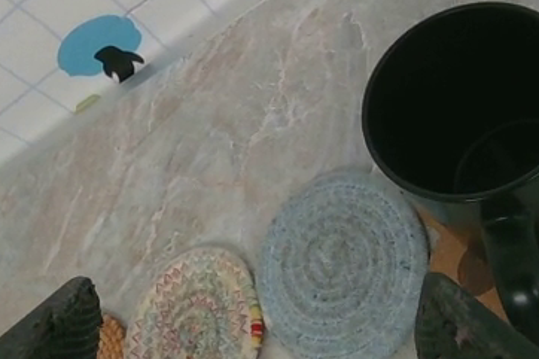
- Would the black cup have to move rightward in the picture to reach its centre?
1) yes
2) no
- 2)
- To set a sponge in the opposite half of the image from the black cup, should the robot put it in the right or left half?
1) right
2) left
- 2)
